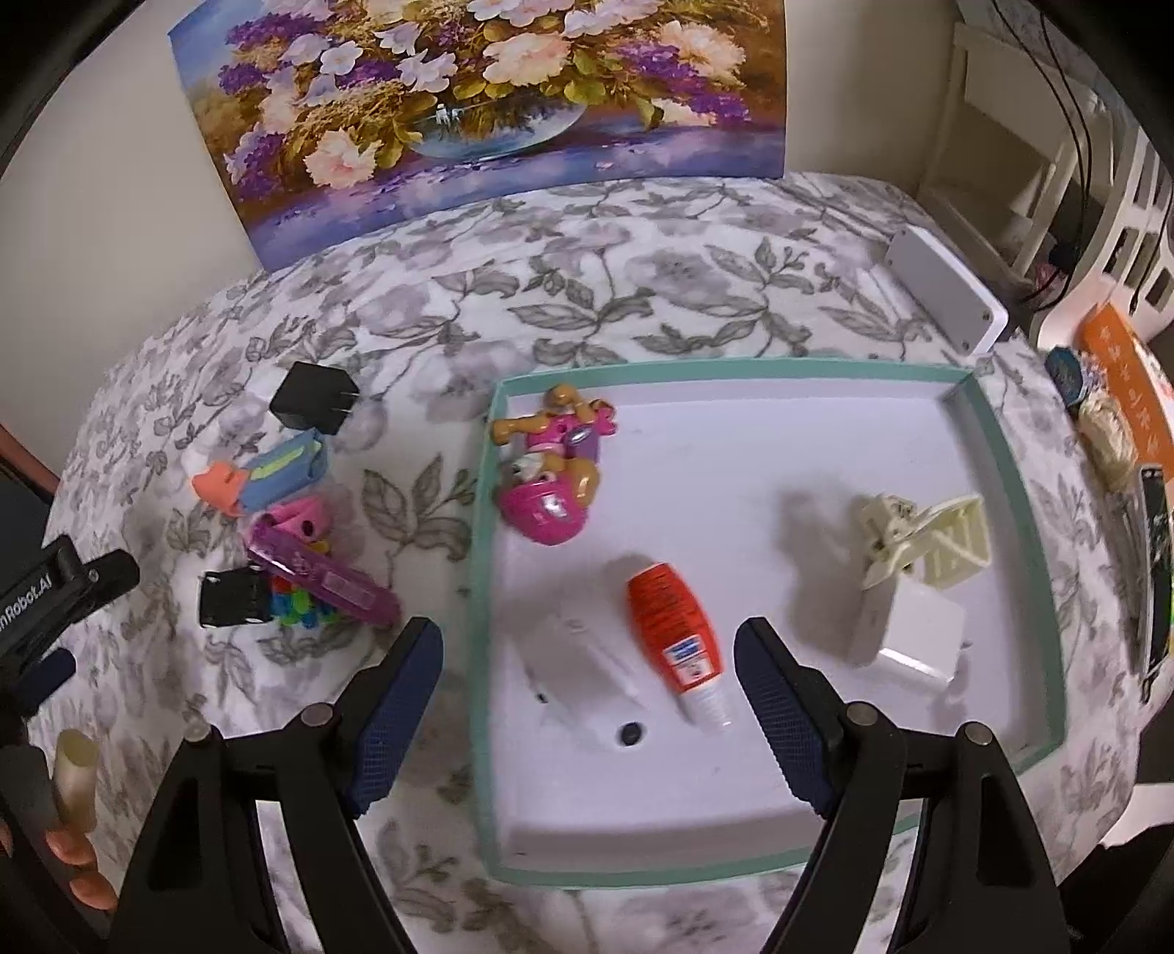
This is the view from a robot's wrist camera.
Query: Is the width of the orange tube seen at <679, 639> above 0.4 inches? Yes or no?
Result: yes
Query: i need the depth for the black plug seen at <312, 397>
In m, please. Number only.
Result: 0.245
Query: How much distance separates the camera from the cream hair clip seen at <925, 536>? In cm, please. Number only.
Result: 13.4
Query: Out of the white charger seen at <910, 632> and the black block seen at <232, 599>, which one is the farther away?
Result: black block
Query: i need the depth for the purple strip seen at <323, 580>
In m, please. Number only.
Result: 0.187
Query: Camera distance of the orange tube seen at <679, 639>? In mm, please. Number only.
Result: 168
